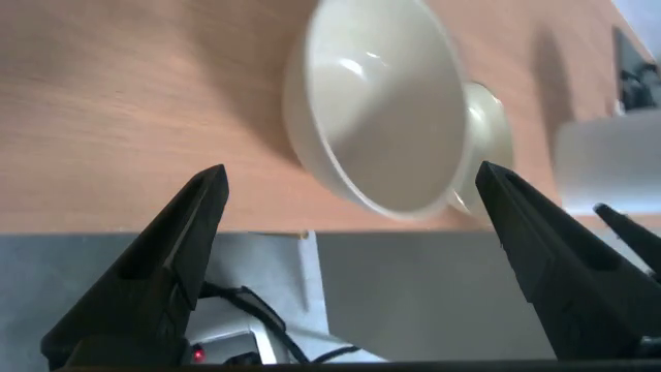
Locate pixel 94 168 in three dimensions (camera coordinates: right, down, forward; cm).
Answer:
(-10.2, -0.9, 14.6)

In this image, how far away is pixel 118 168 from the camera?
15.2 centimetres

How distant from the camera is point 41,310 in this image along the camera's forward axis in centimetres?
72.4

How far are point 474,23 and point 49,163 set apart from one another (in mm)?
428

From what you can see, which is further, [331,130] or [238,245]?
[238,245]

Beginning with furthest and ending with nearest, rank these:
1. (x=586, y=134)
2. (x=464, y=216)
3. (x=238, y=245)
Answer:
(x=238, y=245), (x=586, y=134), (x=464, y=216)

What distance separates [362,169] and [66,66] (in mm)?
170

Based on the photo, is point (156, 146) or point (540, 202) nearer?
point (540, 202)

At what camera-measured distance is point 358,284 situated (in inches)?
35.01

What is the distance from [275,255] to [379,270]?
1.251 ft

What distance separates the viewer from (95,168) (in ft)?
0.481

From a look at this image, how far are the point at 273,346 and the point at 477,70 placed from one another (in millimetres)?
703

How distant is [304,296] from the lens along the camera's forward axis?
1.147 m

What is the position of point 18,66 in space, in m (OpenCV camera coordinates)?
(-0.124, -0.049, 0.134)

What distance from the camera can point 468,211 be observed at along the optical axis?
33.0 cm

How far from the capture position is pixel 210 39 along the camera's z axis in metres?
0.186

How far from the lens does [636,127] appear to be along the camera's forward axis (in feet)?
1.528

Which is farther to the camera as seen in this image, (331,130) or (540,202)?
(331,130)

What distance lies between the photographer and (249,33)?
0.661ft

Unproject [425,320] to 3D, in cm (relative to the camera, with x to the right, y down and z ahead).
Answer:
(20.5, 28.2, 72.9)

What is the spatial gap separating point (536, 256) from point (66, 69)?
0.629 ft

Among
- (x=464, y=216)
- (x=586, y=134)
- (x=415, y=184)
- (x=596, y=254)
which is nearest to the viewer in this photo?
(x=596, y=254)

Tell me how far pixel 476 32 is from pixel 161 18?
0.358 meters
